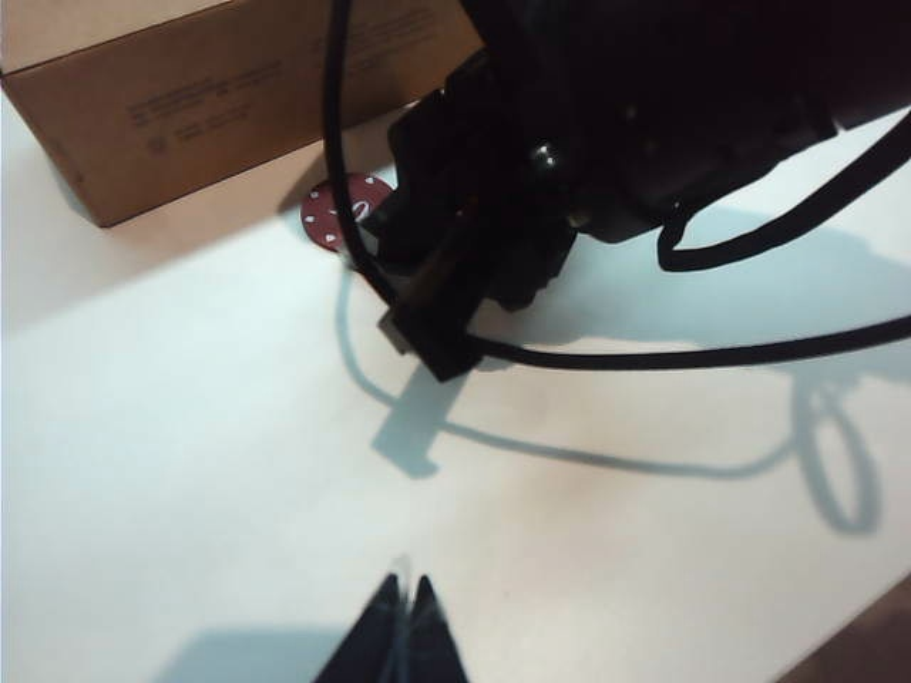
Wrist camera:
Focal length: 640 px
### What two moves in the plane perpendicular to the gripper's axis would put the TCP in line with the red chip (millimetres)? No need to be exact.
left 32 and up 8

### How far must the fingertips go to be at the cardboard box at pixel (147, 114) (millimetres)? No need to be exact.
198

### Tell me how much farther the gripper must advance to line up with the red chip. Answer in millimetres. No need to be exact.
188

